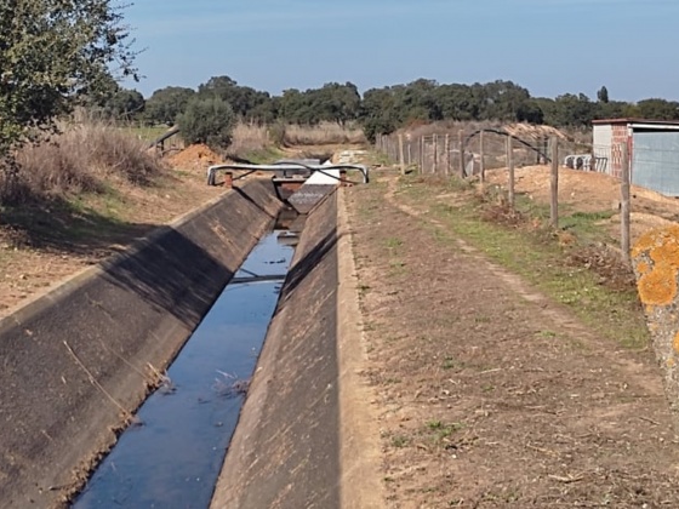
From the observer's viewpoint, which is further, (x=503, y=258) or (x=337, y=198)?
(x=337, y=198)

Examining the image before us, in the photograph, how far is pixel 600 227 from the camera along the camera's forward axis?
761 inches

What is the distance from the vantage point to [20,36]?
1536 centimetres

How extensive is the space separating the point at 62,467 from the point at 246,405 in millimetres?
3679

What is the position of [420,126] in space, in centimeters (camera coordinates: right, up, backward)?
(538, 853, -7219)

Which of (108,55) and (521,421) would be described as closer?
(521,421)

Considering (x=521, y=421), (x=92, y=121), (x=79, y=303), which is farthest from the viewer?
(x=92, y=121)

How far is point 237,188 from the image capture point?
39.6 meters

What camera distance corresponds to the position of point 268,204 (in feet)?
139

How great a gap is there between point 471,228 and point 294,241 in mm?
14685

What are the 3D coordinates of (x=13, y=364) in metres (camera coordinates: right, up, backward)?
(-3.62, -1.22, -11.94)

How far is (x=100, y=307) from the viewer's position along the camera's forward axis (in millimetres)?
15729

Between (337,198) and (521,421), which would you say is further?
(337,198)

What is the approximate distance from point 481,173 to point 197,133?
30340mm

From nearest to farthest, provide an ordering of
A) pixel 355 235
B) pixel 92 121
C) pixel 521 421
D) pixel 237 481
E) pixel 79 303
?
pixel 521 421 < pixel 237 481 < pixel 79 303 < pixel 355 235 < pixel 92 121

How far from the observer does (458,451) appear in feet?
24.1

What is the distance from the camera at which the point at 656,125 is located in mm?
34429

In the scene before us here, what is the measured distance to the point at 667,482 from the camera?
6227 millimetres

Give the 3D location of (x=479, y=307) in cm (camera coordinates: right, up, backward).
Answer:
(160, -60, -1239)

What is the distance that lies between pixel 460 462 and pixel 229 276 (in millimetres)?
19536

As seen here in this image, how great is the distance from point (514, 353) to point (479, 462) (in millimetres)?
3118

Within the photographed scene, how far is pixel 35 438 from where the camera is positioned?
442 inches

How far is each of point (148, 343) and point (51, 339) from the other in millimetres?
3214
